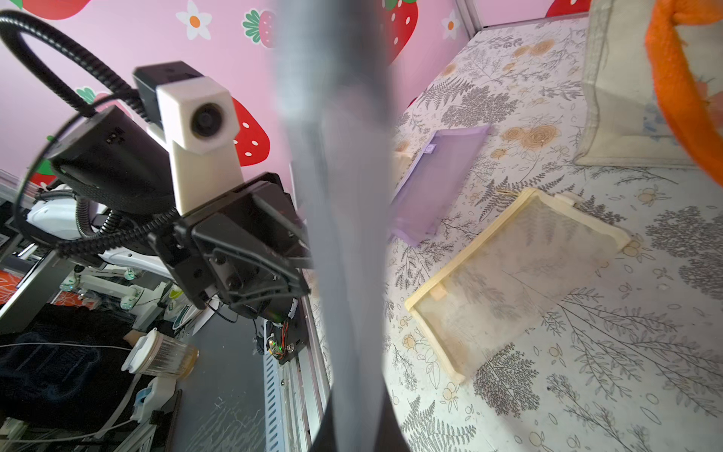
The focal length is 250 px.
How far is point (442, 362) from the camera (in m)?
0.300
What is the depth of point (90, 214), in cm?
25.2
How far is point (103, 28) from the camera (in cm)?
47.4
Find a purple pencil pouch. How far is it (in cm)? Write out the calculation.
Pixel: (427, 190)
Edge pixels: (400, 237), (465, 128)
Span in pixels = √((465 - 400)² + (237 - 128)²) = 127 px
True span ≈ 22.5 cm
Distance from the camera = focal length · true span / span in pixels = 250 · 22.5 / 127 = 44.3 cm
